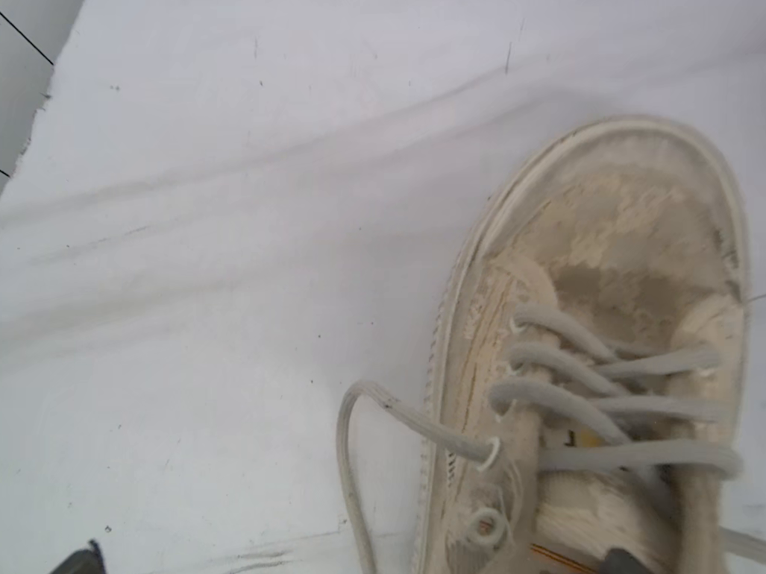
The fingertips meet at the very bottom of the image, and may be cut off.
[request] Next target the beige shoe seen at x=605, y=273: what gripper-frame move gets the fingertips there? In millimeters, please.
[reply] To get to the beige shoe seen at x=605, y=273: 88 mm right, 18 mm up and 85 mm forward.
